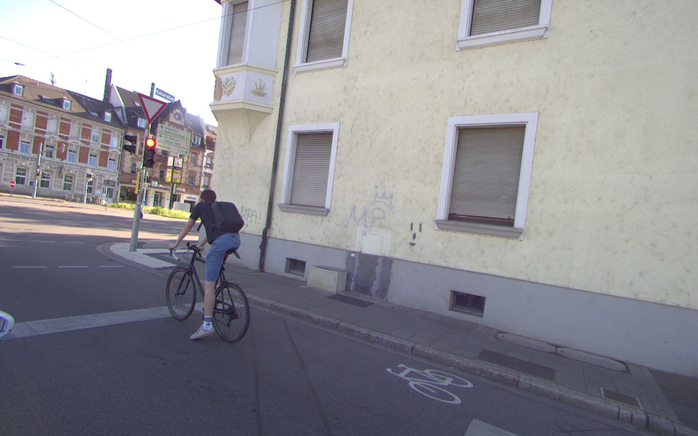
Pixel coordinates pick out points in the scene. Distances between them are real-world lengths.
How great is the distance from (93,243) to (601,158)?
13037 mm

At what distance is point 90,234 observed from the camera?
13.2m

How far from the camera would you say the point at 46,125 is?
4653 cm

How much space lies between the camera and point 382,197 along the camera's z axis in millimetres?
7489

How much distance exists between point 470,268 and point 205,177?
68.4m

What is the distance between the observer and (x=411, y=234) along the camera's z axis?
7114mm

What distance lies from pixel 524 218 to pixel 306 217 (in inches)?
184

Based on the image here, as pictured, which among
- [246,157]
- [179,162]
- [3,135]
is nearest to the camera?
[246,157]

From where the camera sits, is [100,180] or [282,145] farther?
[100,180]

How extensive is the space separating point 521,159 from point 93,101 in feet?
217

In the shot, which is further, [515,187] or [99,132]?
[99,132]

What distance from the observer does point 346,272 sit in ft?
25.0

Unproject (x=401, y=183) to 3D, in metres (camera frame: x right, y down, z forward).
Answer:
(1.04, -0.87, 7.27)

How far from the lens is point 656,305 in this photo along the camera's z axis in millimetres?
5091

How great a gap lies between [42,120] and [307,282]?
56061 millimetres

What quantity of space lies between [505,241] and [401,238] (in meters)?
1.92

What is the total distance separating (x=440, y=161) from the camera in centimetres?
687

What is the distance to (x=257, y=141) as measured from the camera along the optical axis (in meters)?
9.45

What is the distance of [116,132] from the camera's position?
176 ft

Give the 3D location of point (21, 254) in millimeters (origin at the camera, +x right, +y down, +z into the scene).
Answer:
(-7190, 553, 7836)

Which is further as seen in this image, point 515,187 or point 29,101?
point 29,101

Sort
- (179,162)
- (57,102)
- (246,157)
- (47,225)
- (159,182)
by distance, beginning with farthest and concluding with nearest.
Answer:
(159,182), (57,102), (179,162), (47,225), (246,157)

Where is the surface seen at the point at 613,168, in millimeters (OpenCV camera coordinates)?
(4028, -874, 5488)
